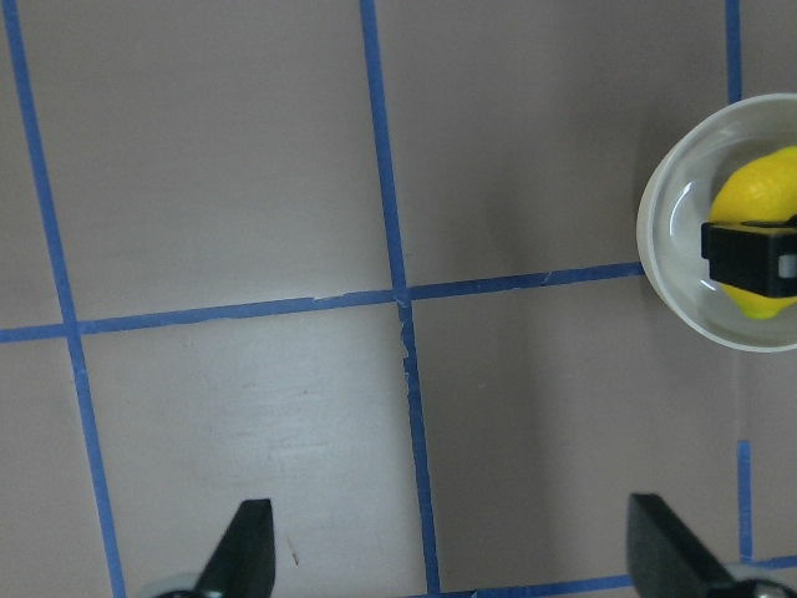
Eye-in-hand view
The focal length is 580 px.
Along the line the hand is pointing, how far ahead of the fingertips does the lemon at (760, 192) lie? approx. 7 inches
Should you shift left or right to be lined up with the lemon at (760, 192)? right
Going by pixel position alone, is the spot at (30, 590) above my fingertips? no
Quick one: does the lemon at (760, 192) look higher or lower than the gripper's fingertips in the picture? higher
